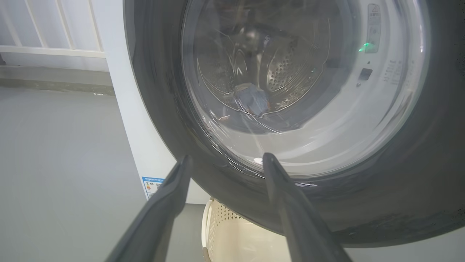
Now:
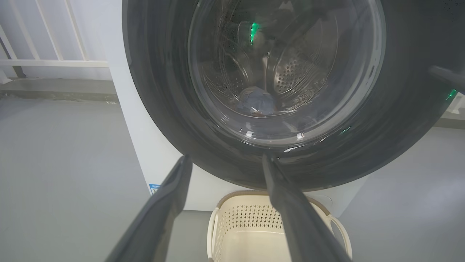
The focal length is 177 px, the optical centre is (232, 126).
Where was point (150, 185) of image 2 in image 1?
[143, 178]
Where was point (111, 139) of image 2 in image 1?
[100, 132]
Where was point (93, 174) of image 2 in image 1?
[81, 167]
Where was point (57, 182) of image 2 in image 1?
[44, 175]
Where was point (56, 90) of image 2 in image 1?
[40, 80]
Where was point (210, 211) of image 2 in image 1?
[203, 204]
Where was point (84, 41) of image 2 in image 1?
[71, 28]
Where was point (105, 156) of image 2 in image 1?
[94, 149]
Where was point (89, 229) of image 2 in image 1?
[79, 223]
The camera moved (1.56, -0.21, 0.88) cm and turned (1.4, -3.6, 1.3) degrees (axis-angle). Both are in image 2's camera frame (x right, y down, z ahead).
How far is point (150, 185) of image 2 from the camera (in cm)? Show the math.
Same point in image 1: (143, 178)
Lens distortion: small
Corrected for the turn = (143, 178) rotated by (-1.4, 3.6, -1.3) degrees = (157, 183)
Shift in x = 157 - 150 = 7 px, too small to triangulate
Estimated depth ≈ 47.2 cm
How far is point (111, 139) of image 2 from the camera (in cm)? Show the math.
Same point in image 1: (100, 132)
Lens distortion: small
Corrected for the turn = (100, 132) rotated by (-1.4, 3.6, -1.3) degrees = (117, 139)
Shift in x = 117 - 111 = 6 px, too small to triangulate
Estimated depth ≈ 79.9 cm
